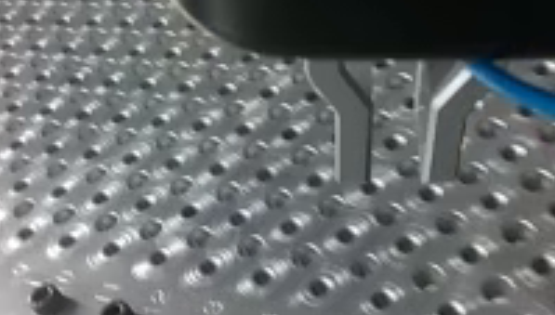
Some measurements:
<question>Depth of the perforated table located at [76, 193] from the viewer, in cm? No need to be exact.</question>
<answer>31 centimeters</answer>
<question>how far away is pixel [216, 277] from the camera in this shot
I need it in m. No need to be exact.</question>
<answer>0.26 meters</answer>
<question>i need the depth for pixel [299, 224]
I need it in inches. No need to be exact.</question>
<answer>10 inches</answer>
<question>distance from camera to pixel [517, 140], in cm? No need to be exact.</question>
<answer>26 centimeters</answer>
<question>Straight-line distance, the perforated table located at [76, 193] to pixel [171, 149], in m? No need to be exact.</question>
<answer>0.04 meters</answer>
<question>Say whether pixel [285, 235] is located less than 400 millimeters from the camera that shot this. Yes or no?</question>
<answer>yes</answer>
